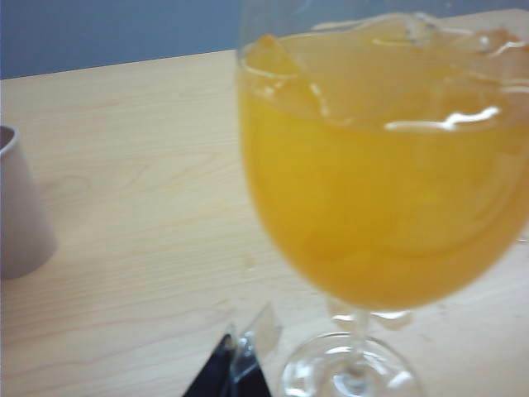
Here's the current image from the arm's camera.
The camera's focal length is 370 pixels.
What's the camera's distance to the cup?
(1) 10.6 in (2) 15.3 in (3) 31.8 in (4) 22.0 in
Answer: 1
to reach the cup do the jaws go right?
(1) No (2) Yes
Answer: 1
